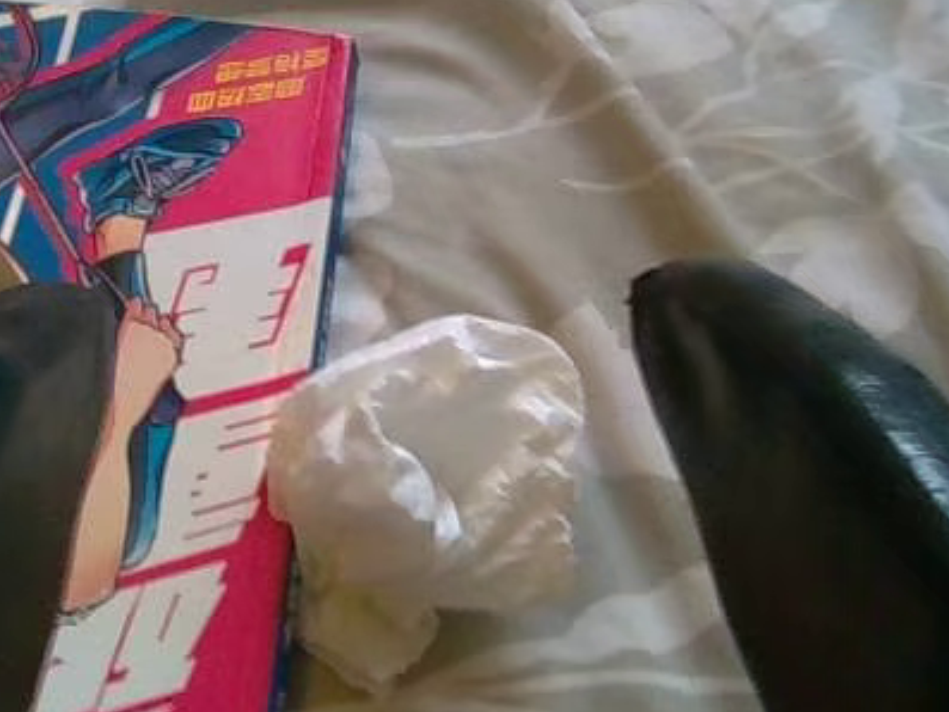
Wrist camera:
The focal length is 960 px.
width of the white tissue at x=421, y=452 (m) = 0.050
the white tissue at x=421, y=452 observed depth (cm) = 16.7
